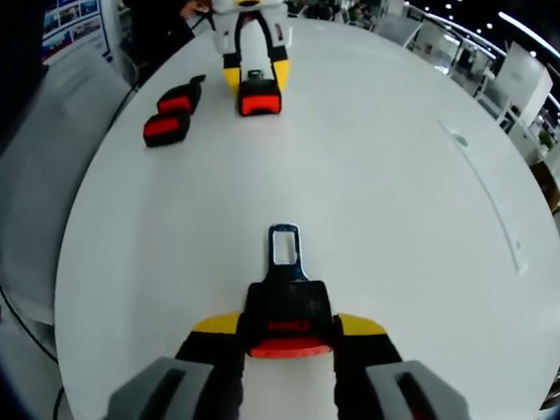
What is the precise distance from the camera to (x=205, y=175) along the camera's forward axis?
0.183m

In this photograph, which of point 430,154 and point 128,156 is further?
point 430,154

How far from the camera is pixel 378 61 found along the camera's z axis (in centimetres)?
44.9

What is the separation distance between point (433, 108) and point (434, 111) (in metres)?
0.017

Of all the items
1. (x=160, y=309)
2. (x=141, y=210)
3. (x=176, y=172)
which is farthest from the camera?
(x=176, y=172)

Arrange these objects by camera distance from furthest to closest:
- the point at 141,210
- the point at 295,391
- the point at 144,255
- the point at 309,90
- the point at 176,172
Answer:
the point at 309,90, the point at 176,172, the point at 141,210, the point at 144,255, the point at 295,391

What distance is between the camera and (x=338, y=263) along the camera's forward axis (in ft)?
0.474

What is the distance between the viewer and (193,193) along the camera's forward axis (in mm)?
173

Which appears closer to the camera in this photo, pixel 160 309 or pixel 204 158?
pixel 160 309

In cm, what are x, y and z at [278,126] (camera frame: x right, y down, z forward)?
(-0.2, -9.4, 22.4)

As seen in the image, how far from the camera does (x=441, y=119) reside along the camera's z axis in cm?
29.5

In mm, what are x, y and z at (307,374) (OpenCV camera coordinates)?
(18, 105, 103)

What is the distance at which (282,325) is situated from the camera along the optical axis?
101 mm

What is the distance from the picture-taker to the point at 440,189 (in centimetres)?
19.1

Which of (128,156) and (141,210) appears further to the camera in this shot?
(128,156)

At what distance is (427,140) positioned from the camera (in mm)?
239

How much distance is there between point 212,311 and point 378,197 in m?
0.167

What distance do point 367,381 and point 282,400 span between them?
8.5 centimetres

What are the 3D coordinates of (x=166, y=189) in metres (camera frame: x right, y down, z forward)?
(-0.106, -0.021, 0.175)

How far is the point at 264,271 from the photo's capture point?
140 millimetres

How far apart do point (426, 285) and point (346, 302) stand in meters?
0.076

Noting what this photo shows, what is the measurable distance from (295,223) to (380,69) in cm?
50.6

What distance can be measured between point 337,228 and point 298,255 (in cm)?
3.9
